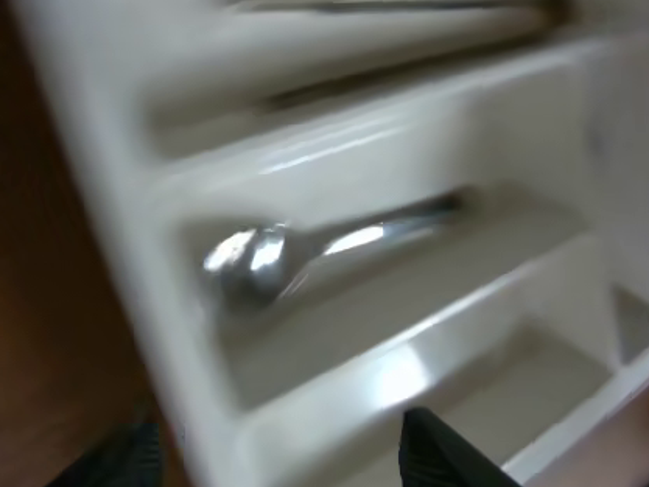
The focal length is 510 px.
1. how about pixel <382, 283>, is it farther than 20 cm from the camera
Yes.
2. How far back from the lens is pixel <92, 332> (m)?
Approximately 0.208 m.
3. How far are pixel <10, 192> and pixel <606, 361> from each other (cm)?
Approximately 34.7 cm.
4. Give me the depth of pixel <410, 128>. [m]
Approximately 0.290 m.
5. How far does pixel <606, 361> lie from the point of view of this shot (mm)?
Approximately 332 mm.
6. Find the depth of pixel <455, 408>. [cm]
Approximately 32.5 cm.
